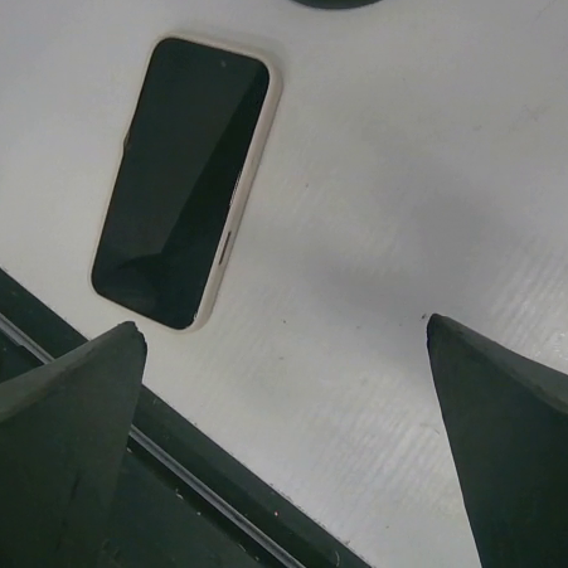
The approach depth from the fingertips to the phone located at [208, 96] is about 15 centimeters.
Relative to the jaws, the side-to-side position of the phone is 4 centimeters to the left.
